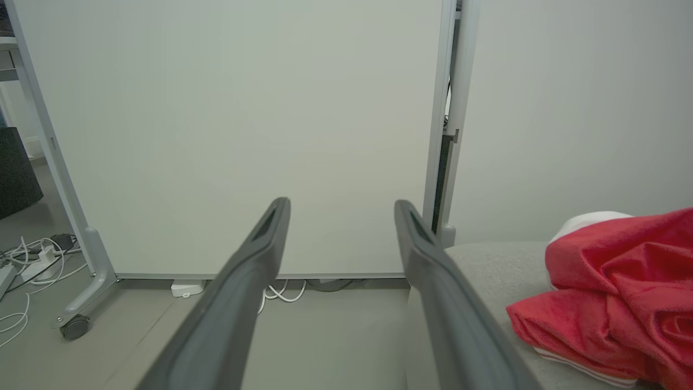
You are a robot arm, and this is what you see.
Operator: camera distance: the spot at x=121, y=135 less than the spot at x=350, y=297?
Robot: yep
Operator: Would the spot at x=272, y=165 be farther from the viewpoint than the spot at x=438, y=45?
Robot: yep
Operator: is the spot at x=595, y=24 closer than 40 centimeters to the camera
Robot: nope
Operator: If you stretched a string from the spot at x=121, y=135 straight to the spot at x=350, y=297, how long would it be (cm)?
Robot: 75.6
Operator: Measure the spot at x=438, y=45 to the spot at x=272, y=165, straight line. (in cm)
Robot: 46.8
